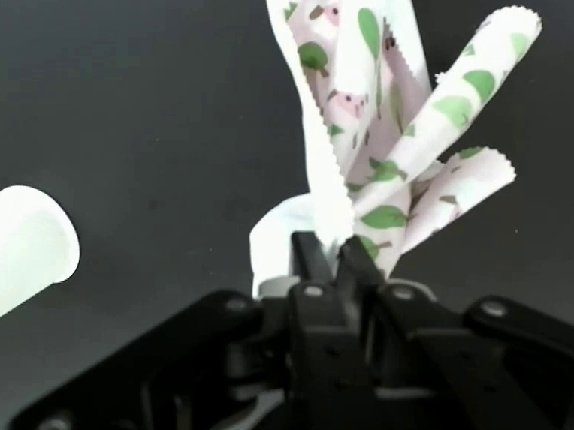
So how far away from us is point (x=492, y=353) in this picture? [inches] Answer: It's roughly 4 in from the lens.
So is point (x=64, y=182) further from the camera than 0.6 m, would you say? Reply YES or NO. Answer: NO
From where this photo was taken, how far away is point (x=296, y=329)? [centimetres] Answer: 11 cm.
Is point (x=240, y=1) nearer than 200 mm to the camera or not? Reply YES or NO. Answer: NO
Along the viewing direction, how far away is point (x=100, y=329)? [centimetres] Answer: Roughly 47 cm.
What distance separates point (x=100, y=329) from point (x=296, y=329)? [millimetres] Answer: I'd say 406 mm.
